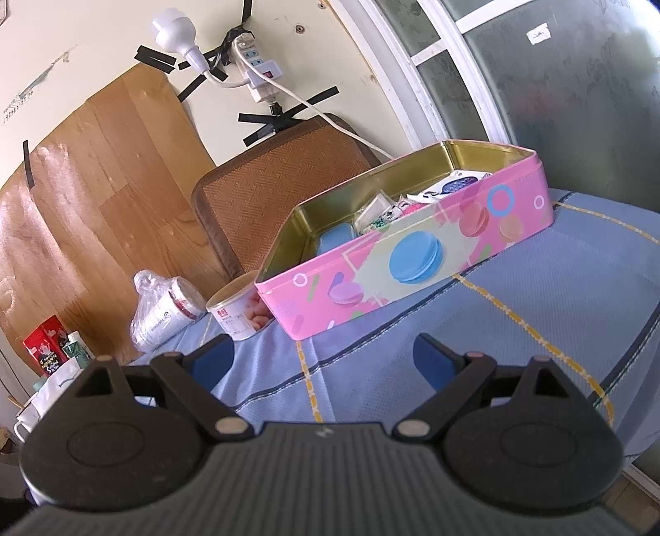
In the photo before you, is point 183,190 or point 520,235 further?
point 183,190

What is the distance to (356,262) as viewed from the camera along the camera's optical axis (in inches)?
10.11

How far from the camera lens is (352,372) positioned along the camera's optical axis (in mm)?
221

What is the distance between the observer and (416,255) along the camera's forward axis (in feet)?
0.82

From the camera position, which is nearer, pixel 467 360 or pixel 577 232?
pixel 467 360

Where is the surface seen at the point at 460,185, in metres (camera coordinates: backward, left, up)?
(-0.344, -0.171, 0.098)

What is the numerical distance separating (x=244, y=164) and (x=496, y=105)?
18.35 inches

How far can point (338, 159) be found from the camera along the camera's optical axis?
58.4 centimetres

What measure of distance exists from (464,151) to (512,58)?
0.17 meters

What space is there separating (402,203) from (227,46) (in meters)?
0.47

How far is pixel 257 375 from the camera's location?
10.68 inches

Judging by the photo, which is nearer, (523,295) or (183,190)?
(523,295)

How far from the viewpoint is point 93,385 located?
6.5 centimetres

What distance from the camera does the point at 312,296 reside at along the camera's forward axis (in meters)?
0.27

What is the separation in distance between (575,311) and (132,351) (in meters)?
0.76

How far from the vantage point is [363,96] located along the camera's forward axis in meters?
0.61

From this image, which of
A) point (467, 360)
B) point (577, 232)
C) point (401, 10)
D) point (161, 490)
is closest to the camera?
point (161, 490)

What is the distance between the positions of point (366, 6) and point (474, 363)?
0.73 meters

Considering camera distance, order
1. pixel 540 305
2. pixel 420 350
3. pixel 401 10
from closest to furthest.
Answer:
1. pixel 420 350
2. pixel 540 305
3. pixel 401 10

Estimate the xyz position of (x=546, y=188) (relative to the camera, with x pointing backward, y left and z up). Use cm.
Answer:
(-22.2, -20.7, 7.1)

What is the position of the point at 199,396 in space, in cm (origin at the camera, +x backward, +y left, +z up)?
(-6.7, 3.0, -3.2)

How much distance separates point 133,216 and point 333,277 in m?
0.50

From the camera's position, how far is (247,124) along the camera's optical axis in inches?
22.43
